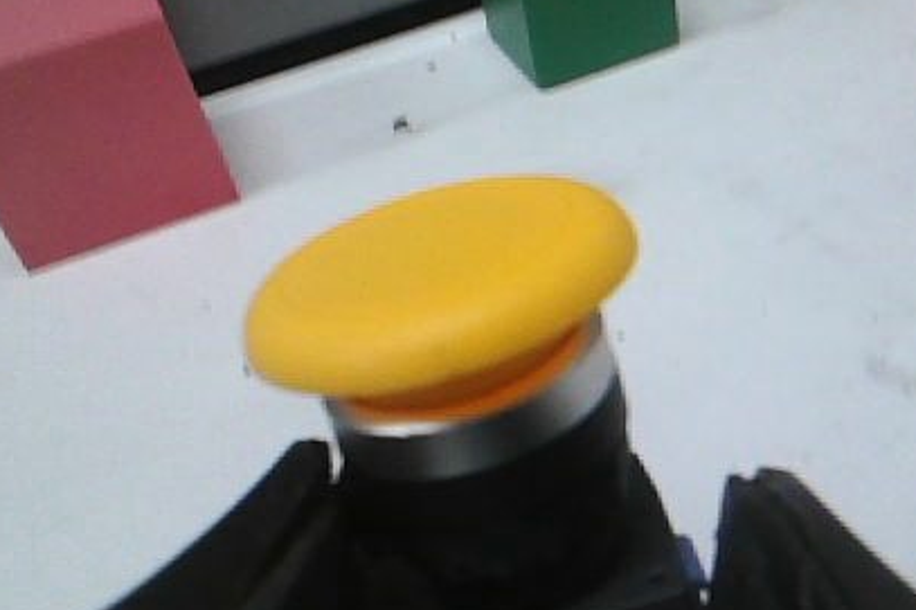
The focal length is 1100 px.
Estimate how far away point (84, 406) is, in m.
0.257
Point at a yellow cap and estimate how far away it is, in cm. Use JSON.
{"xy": [451, 284], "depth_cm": 10.1}
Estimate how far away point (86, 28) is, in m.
0.278
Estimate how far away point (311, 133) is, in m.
0.338
